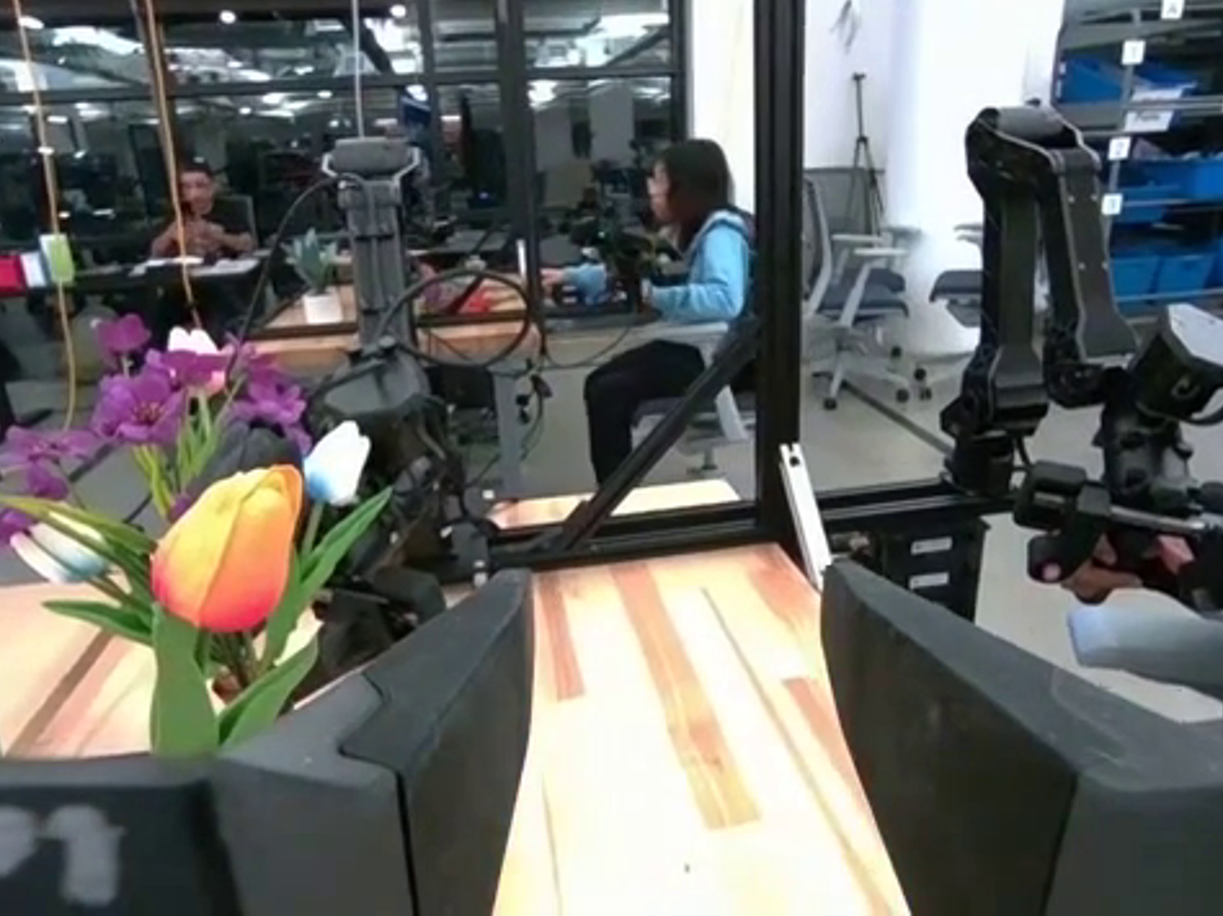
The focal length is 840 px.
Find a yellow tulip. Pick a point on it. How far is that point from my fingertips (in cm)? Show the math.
Where the fingertips would meet: pixel (686, 606), depth ≈ 11.0 cm
Yellow tulip: pixel (223, 558), depth ≈ 21.4 cm
Forward = object depth − fingertip depth = 21.4 − 11.0 = 10.4 cm
Right of the fingertips ≈ -10.9 cm
Down from the fingertips ≈ 0.6 cm
Total distance = √(forward² + right² + down²) = √(10.4² + (-10.9)² + 0.6²) = 15.1 cm
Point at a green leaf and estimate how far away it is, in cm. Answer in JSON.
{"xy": [181, 705], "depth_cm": 24.1}
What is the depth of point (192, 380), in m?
0.38
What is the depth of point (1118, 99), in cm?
421.6
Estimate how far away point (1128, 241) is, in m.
4.52
